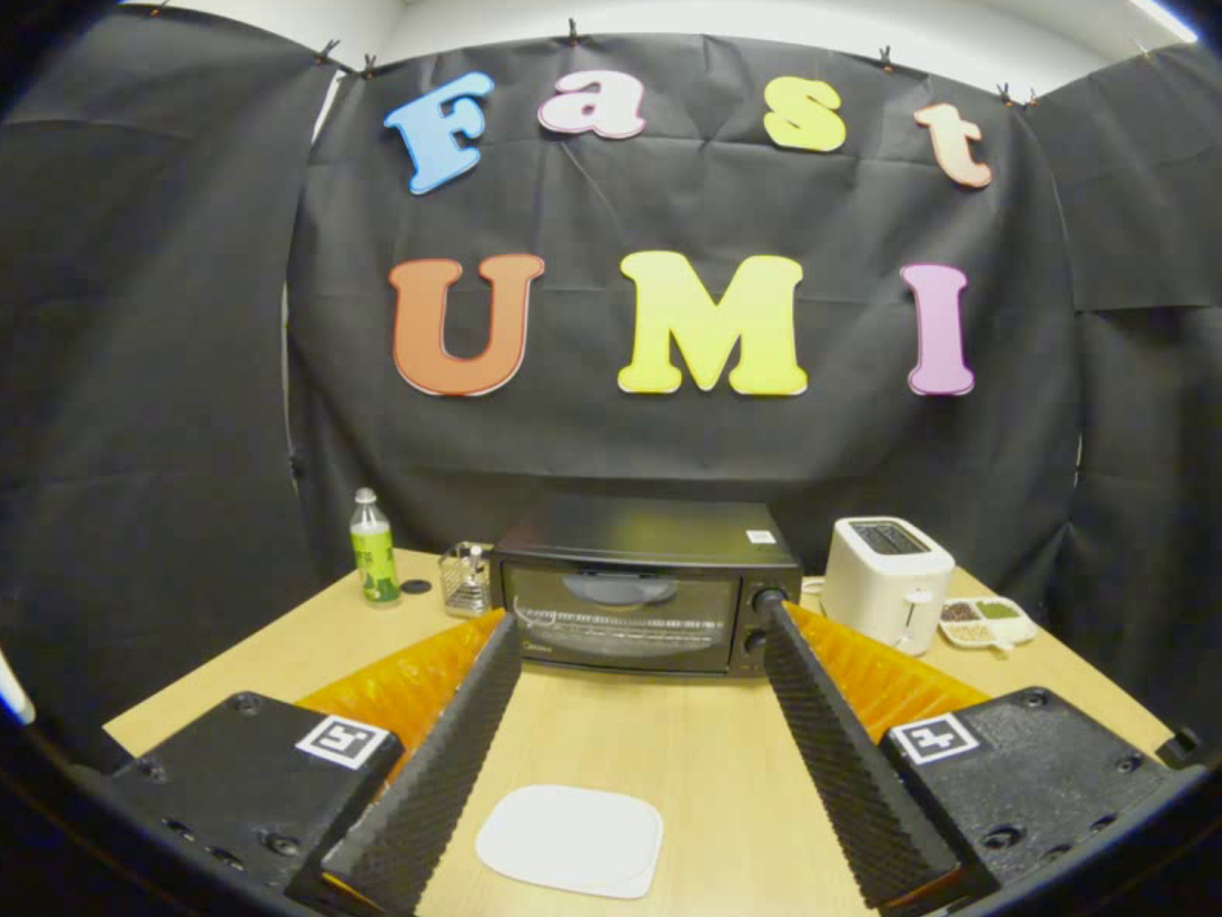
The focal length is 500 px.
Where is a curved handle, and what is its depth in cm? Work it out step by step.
Position in the image: (606, 589)
Edge pixels: (569, 591), (675, 591)
Size in pixels = 675 - 569 = 106 px
Physical size: about 10.5 cm
Depth = focal length * physical size / size in pixels = 500 * 10.5 / 106 = 49.5 cm
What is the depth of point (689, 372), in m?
0.899
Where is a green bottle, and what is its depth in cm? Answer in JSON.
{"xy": [365, 524], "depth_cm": 62.3}
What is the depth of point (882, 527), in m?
0.645
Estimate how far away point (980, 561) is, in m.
0.896
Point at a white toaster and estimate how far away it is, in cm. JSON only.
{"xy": [886, 578], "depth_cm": 50.6}
